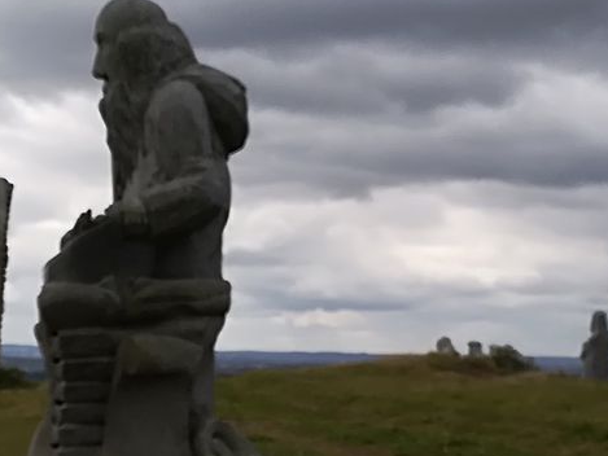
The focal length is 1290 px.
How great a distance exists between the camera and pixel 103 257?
807 centimetres

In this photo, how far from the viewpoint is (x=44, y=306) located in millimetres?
7907

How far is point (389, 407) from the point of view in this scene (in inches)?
688

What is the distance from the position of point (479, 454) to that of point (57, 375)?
561 centimetres

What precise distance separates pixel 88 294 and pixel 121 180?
1.23 meters

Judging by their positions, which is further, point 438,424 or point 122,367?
point 438,424

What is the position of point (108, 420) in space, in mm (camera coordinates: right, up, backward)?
(-1228, -1207, -8026)

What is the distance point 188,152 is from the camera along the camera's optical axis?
323 inches

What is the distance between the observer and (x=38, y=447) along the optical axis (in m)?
8.56

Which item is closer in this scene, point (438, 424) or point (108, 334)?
point (108, 334)

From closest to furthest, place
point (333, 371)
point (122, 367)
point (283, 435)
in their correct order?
point (122, 367)
point (283, 435)
point (333, 371)

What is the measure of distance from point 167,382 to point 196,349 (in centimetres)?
28

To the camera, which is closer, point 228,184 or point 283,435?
point 228,184

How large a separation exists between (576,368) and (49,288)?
95.4 feet

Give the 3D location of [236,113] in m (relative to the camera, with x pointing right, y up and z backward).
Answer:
(-0.45, 0.76, -8.55)

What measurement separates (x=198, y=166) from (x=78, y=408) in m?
1.70

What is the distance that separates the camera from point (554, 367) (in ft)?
103

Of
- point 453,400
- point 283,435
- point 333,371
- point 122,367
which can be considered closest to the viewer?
point 122,367

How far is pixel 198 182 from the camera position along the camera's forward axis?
8116 mm

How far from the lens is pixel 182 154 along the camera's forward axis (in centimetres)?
819

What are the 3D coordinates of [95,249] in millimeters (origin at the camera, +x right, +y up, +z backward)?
(-1307, -134, -8033)

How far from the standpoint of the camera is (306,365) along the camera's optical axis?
2665 centimetres

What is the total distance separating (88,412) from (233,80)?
242 cm
